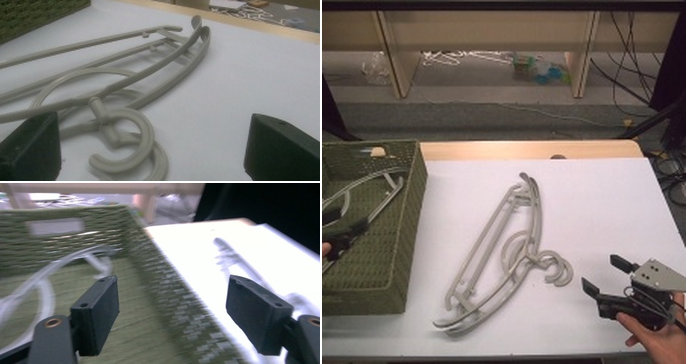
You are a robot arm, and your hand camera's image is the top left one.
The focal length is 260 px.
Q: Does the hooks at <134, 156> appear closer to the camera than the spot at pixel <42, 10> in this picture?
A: yes
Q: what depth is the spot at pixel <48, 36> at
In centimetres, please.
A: The camera is 40.9 cm from the spot at pixel <48, 36>.
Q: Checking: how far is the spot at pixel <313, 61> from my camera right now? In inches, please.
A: 14.0 in.
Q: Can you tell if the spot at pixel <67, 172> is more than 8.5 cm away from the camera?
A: yes
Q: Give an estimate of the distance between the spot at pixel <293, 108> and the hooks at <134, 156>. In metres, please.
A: They're about 0.174 m apart.
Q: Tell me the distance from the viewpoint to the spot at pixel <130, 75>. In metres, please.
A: It's about 0.310 m away.
